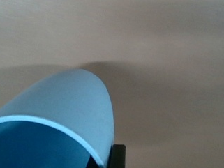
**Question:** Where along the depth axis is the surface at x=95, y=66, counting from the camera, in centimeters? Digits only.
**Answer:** 25.2

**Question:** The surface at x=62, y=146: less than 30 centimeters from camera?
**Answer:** Yes

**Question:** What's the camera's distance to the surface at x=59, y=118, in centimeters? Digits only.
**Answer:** 13.2

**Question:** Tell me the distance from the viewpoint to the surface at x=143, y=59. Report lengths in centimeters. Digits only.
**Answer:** 25.0

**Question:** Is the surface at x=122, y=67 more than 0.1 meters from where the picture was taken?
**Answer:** Yes

